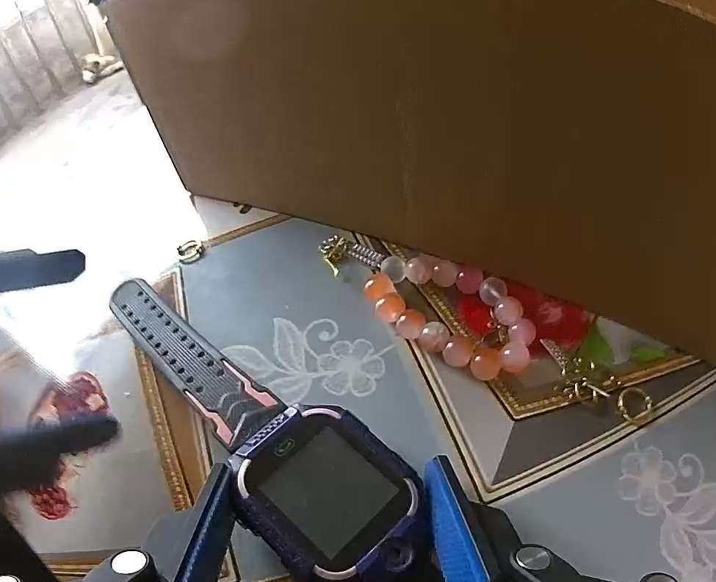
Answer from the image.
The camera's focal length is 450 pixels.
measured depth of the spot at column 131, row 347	7.3 inches
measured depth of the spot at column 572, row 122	4.3 inches
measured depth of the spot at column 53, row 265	5.8 inches
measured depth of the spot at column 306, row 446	4.7 inches
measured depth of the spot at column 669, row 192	4.1 inches
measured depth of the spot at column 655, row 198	4.3 inches
